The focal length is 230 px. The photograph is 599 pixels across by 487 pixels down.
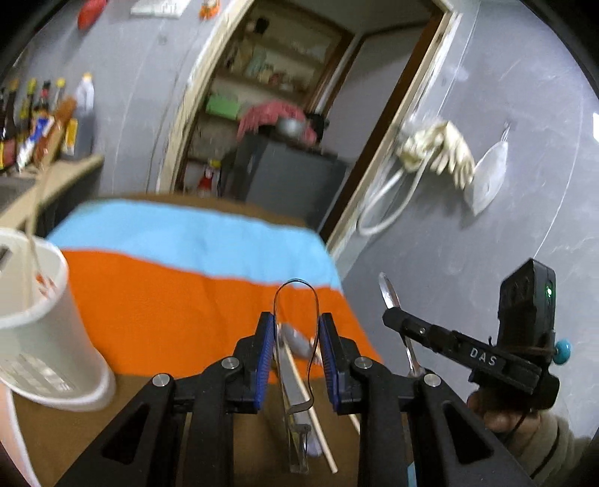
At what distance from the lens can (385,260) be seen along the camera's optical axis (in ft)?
2.894

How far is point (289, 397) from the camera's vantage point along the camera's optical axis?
0.666 feet

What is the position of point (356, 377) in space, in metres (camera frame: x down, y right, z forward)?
(0.041, 0.022, 0.073)

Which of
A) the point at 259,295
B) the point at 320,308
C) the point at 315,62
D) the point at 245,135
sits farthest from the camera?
the point at 315,62

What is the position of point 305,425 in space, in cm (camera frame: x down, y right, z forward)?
(15.6, 0.9, 18.0)

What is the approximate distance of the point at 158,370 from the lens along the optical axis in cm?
16.8

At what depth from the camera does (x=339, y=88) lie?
1413mm

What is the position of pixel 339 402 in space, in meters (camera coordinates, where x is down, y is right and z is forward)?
(0.046, 0.014, 0.064)

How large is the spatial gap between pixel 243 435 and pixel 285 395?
6.4cm

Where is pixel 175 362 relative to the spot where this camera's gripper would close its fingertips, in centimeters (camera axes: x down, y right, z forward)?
(6.2, -11.5, 5.2)

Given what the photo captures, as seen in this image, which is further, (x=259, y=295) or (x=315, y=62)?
(x=315, y=62)

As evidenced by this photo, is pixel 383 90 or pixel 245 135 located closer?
pixel 383 90

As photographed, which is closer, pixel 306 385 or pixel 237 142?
pixel 306 385

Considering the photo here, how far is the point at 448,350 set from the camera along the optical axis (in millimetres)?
128

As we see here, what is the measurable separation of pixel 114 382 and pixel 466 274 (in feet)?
2.657

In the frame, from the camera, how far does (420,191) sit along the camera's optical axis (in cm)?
75.1

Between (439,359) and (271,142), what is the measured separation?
1.130 meters

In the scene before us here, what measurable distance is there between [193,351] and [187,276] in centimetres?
10.8

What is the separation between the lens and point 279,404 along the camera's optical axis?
0.634 ft

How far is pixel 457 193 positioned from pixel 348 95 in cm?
119.3

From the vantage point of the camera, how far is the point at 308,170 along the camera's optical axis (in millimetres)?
1113

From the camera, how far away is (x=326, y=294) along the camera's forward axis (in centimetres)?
37.9

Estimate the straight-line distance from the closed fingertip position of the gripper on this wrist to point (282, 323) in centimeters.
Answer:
16.1

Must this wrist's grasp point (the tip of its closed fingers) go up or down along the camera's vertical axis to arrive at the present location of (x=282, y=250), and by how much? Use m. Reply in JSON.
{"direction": "up", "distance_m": 0.054}

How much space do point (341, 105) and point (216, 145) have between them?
3.402 feet

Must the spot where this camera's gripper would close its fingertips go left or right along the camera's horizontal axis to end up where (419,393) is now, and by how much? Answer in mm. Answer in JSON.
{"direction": "right", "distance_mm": 43}

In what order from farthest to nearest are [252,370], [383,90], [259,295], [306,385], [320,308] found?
[383,90] > [320,308] > [259,295] > [306,385] > [252,370]
